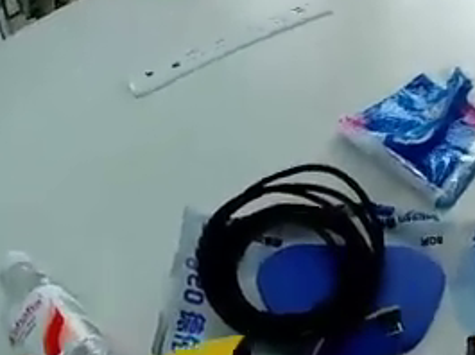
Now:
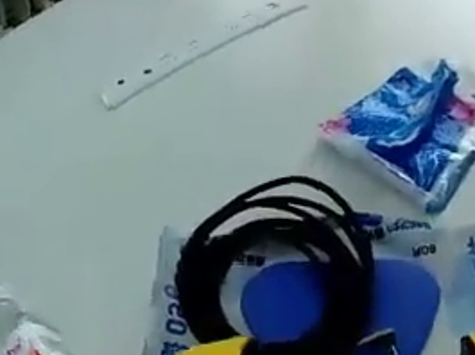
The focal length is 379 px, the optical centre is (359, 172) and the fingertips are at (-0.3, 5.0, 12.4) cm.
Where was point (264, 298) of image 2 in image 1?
[279, 275]
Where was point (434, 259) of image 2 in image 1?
[441, 249]
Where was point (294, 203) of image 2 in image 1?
[313, 190]
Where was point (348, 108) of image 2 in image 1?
[367, 109]
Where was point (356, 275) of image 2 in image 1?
[367, 259]
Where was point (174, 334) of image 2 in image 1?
[192, 303]
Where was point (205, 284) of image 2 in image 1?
[224, 260]
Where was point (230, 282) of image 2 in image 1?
[247, 259]
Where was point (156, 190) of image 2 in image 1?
[180, 175]
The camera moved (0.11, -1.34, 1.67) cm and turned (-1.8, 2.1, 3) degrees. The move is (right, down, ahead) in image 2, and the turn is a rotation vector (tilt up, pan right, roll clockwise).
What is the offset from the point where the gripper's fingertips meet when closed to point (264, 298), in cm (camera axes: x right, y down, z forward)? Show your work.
In image 1: (279, 275)
Lens distortion: too large to triangulate
Estimated depth ≈ 19.6 cm
Right of the camera ≈ -5.2 cm
Down from the camera ≈ 6.9 cm
Offset = (right, down, depth) − fingertips = (-5.2, 6.9, 19.6) − (-0.3, 5.0, 12.4) = (-4.9, 1.9, 7.2) cm
Between the fingers? no
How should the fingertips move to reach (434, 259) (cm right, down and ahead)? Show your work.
In image 1: (441, 249)
Lens distortion: small
With the camera's turn undone = (441, 249) rotated by (1.8, -2.1, -3) degrees = (430, 232)
Disparity in y = 232 − 259 = -27 px
Pixels from centre = 232 − 172 = 60 px
Depth = (focal length × move down − pixels from centre × move ahead) / disparity = (379 × (-1.34) − 60 × 1.67) / (-27) = (-507.86 − 100.2) / (-27) = -608.06 / (-27) = 22.5 cm
Right of the camera ≈ 4.6 cm
Down from the camera ≈ 5.3 cm
Offset = (right, down, depth) − fingertips = (4.6, 5.3, 22.5) − (-0.3, 5.0, 12.4) = (4.9, 0.3, 10.1) cm
Between the fingers? no
